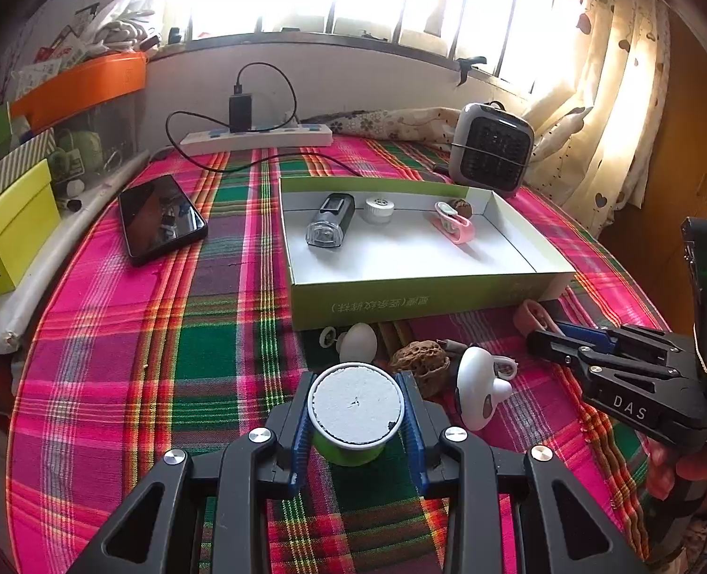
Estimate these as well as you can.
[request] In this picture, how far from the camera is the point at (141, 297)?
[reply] 167 millimetres
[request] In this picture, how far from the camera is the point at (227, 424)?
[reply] 120 millimetres
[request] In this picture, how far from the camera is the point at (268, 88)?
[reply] 457 millimetres
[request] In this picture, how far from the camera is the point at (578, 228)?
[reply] 405 millimetres
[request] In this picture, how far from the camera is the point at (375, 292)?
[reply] 157 millimetres
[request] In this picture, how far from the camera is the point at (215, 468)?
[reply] 63 millimetres
